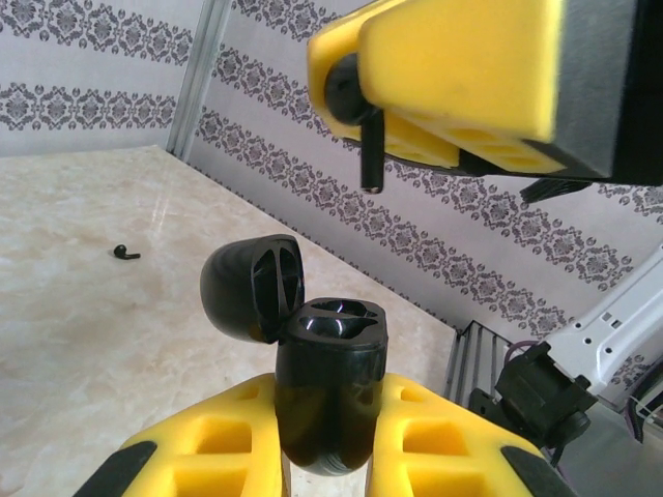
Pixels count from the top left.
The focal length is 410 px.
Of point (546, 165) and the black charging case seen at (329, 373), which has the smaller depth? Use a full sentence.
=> Comparing point (546, 165) and the black charging case seen at (329, 373), the smaller distance from the camera belongs to the black charging case seen at (329, 373).
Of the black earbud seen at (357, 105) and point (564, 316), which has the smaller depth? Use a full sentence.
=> Comparing the black earbud seen at (357, 105) and point (564, 316), the smaller distance from the camera belongs to the black earbud seen at (357, 105).
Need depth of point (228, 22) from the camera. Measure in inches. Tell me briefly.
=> Along the camera's viewing axis, point (228, 22) is 31.6 inches out.
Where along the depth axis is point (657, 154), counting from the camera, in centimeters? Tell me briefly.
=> The depth of point (657, 154) is 10.7 centimeters.
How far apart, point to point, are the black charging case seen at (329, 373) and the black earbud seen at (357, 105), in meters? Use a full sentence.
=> The 3D distance between the black charging case seen at (329, 373) and the black earbud seen at (357, 105) comes to 0.054 meters.
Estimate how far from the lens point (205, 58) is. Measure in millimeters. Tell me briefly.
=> From the lens, point (205, 58) is about 826 millimeters away.
